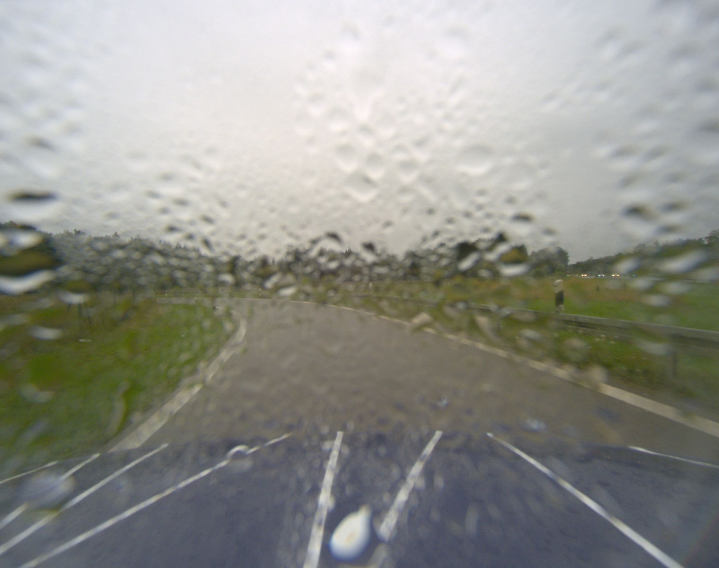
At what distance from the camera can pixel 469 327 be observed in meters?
8.69

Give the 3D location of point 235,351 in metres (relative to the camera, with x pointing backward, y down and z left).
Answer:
(-7.42, 1.77, 3.26)

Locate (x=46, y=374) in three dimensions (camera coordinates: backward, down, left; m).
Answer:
(-5.11, 1.71, 5.91)

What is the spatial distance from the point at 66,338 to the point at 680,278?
5331cm

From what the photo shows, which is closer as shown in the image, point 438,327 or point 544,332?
point 544,332

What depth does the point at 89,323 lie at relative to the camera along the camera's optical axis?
7422mm

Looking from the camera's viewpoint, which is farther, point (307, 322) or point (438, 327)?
point (307, 322)

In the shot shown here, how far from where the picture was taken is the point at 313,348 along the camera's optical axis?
7324 millimetres

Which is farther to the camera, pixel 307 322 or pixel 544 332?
pixel 307 322

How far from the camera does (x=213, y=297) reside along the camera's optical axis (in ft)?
117

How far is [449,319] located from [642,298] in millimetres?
8904

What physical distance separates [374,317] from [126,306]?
32.1ft

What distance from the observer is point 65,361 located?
5788mm

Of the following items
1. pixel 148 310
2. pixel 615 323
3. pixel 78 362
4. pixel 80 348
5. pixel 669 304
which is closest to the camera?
pixel 78 362

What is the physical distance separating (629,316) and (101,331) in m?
15.1

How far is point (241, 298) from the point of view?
31110 mm

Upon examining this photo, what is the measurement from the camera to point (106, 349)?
7.03 m

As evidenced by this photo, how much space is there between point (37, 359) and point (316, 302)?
15.7m

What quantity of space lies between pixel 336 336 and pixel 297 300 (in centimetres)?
1598

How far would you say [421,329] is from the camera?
9147 millimetres

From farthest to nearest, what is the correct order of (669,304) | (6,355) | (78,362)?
(669,304) > (78,362) > (6,355)

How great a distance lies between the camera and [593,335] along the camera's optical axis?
4.91 meters

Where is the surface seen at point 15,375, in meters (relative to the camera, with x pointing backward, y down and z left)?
(-4.91, 1.66, 6.27)
